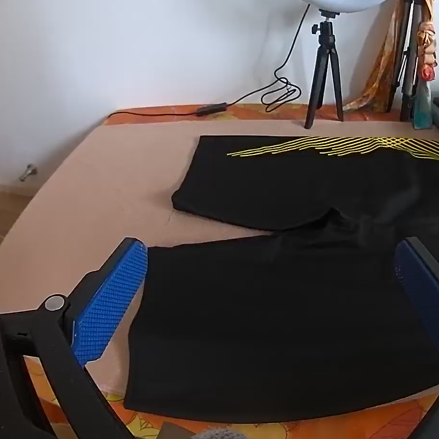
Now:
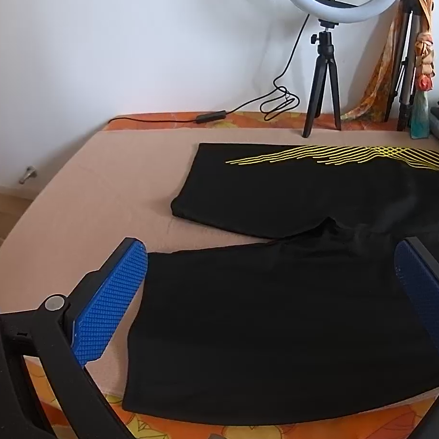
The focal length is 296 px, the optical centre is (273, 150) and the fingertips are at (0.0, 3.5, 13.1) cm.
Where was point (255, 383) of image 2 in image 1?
[256, 379]
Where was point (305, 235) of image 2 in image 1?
[307, 227]
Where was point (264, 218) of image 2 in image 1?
[265, 210]
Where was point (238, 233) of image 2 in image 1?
[240, 225]
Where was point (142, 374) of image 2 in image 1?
[142, 372]
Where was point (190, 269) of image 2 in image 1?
[191, 264]
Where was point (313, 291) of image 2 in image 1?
[316, 284]
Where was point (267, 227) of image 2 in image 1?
[268, 220]
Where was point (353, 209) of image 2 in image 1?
[356, 200]
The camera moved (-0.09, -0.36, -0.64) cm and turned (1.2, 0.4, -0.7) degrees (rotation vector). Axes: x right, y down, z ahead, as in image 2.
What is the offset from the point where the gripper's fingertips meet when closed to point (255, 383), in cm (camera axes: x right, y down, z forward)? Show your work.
Same point in image 1: (256, 379)
Lens distortion: too large to triangulate
Depth ≈ 18.1 cm
Right of the camera ≈ -1.4 cm
Down from the camera ≈ 18.5 cm
From the fingertips = (right, down, depth) − fingertips = (-1.4, 18.5, 18.1) − (0.0, 3.5, 13.1) = (-1.4, 15.0, 5.0) cm
Between the fingers? no
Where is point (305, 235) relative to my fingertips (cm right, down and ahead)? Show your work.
Same point in image 1: (307, 227)
Lens distortion: small
With the camera's turn undone = (307, 227) rotated by (-1.2, -0.4, 0.7) degrees = (304, 234)
Parallax in x = 304 − 305 = -1 px, too small to triangulate
Depth ≈ 31.6 cm
Right of the camera ≈ 3.5 cm
Down from the camera ≈ 9.4 cm
From the fingertips = (right, down, depth) − fingertips = (3.5, 9.4, 31.6) − (0.0, 3.5, 13.1) = (3.5, 5.9, 18.5) cm
Between the fingers? no
